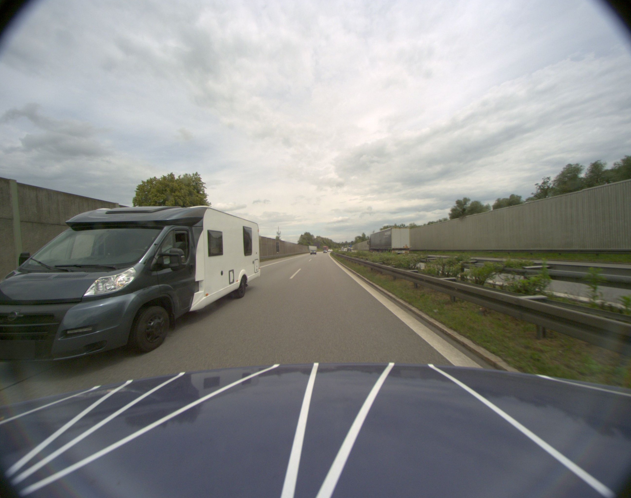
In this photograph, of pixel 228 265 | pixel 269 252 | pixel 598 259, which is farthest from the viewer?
pixel 269 252

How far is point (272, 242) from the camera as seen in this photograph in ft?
156

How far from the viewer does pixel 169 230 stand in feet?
13.5

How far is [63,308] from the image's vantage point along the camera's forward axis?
2.94 metres

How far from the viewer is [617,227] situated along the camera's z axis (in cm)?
1297

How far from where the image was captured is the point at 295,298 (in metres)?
7.63

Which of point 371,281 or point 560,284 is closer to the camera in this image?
point 560,284

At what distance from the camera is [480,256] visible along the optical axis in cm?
2109

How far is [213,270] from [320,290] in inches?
180

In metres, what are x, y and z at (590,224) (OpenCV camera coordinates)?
(17.66, -1.57, 14.23)

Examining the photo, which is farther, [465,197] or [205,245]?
[465,197]

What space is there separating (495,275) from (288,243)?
63710mm

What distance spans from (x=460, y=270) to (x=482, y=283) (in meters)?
2.26

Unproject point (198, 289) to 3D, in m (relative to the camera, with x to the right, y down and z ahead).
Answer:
(-2.51, 0.87, 4.81)

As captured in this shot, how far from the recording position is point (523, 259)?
16552 millimetres

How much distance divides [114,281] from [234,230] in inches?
138

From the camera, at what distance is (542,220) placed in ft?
56.8

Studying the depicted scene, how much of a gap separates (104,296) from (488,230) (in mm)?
28946

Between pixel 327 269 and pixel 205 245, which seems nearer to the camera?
pixel 205 245

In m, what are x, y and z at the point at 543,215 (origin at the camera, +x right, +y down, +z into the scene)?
(17.71, -2.62, 17.28)

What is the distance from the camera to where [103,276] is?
339 centimetres

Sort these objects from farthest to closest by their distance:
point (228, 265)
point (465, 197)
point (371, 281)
point (465, 197) > point (371, 281) > point (228, 265)

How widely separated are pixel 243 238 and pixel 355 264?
40.1ft
